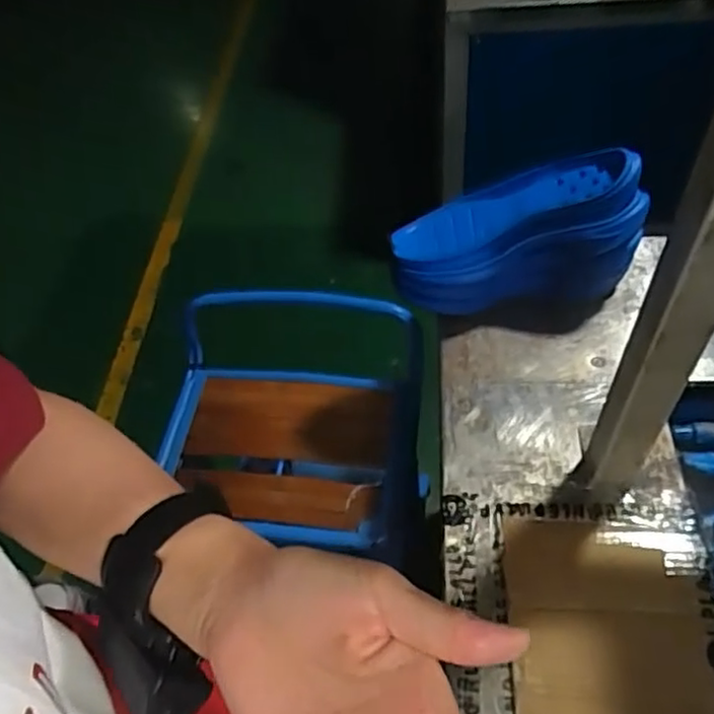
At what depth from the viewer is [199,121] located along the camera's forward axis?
2.396 meters

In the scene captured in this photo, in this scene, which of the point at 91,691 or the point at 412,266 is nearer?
the point at 91,691

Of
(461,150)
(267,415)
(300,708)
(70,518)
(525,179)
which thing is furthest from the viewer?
(461,150)

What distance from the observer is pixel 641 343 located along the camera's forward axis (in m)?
0.495

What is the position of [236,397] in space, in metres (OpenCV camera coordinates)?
(-0.190, 0.063, 1.050)

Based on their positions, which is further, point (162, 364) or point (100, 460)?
point (162, 364)

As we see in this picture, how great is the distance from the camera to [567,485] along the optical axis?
2.157 feet

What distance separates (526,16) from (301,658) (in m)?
1.368

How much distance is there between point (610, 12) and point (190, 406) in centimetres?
110.0

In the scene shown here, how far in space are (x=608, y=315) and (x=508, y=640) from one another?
0.624 m

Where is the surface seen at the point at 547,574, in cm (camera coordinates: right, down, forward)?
(17.3, 19.8, 60.5)

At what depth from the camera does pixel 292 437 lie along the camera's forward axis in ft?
3.374

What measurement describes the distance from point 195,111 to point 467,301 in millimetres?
1945

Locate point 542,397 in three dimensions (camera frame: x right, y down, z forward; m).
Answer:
(0.203, 0.044, 0.730)

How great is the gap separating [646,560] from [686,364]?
0.207 metres

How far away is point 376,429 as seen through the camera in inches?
40.68

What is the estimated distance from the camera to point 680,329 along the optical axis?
18.38 inches

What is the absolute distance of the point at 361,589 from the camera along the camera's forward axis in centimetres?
24.5

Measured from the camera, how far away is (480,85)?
5.055ft

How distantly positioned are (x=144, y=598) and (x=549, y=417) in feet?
1.688

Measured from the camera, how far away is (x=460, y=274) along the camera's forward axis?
0.746 metres

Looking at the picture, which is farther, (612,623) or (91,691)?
(612,623)

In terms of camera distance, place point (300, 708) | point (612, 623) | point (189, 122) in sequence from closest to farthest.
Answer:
point (300, 708) < point (612, 623) < point (189, 122)
